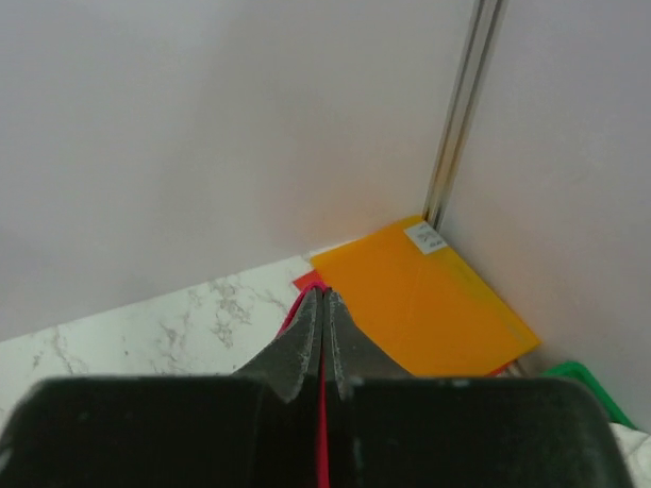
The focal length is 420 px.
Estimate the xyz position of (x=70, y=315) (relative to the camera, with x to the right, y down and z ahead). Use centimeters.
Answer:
(-40.5, 11.3, 65.9)

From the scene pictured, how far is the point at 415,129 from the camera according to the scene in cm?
64.4

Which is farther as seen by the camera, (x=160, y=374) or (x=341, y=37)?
(x=160, y=374)

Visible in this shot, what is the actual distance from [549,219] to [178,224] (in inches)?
20.30

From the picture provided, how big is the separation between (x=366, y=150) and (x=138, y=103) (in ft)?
1.061

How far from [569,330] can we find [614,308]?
0.281ft

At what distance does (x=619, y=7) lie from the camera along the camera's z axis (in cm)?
39.3

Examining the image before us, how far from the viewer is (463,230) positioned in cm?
73.2

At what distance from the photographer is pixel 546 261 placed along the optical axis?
0.569 metres

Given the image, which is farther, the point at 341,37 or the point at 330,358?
the point at 341,37

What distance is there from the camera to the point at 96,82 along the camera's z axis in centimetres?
43.3

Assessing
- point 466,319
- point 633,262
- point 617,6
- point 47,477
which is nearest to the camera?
point 47,477

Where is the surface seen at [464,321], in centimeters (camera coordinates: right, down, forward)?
(21.8, 12.2, 64.9)

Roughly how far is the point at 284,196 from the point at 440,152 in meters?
0.273

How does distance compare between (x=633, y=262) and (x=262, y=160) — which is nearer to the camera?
(x=633, y=262)

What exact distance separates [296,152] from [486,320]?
39.1cm

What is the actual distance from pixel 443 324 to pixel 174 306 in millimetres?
435

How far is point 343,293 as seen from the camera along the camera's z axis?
2.252 feet

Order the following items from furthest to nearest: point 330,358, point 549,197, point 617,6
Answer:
point 549,197, point 617,6, point 330,358

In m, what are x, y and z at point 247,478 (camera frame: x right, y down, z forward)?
(-0.006, 0.019, 0.033)

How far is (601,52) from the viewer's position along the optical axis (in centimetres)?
41.9

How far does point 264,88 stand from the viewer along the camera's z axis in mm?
507

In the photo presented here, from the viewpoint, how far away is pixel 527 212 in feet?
1.892
